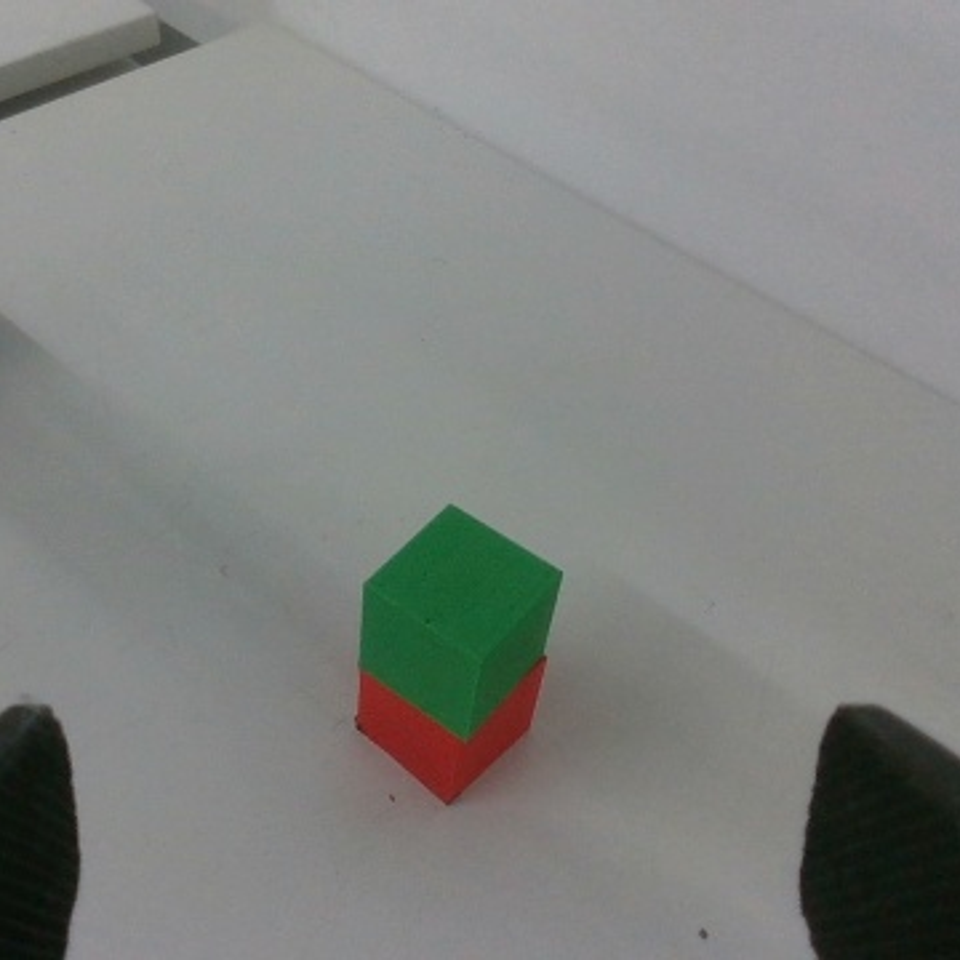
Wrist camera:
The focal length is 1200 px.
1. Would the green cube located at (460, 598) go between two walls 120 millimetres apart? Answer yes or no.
Yes
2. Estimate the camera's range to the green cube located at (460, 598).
41.1 centimetres
